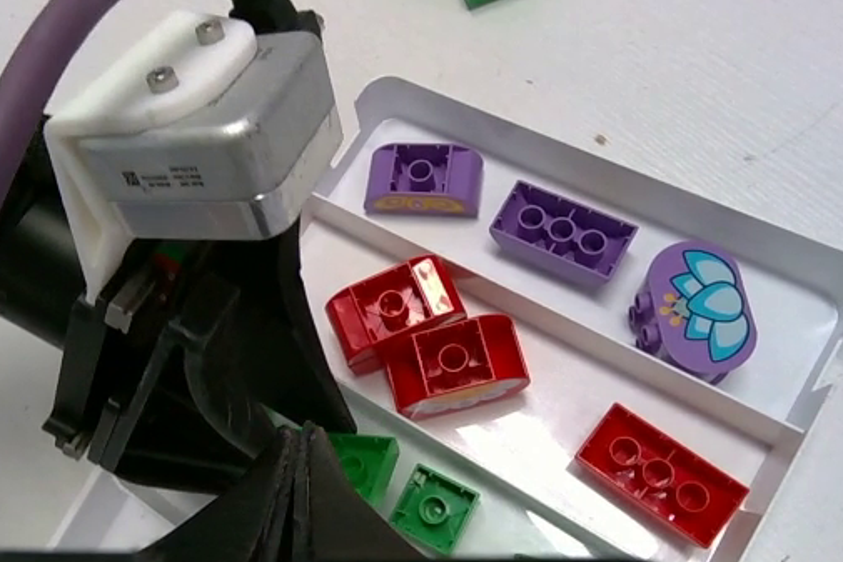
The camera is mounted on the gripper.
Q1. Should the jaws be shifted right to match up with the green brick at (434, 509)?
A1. yes

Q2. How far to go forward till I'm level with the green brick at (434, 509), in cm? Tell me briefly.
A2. The axial distance from the jaws to the green brick at (434, 509) is 6.1 cm.

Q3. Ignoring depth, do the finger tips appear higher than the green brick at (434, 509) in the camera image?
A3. Yes.

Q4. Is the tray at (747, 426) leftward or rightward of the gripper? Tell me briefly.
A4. Compared with the jaws, the tray at (747, 426) is off to the right.

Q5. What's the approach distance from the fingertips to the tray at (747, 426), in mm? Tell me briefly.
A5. Looking down the gripper's axis, the fingertips are behind the tray at (747, 426) by 83 mm.

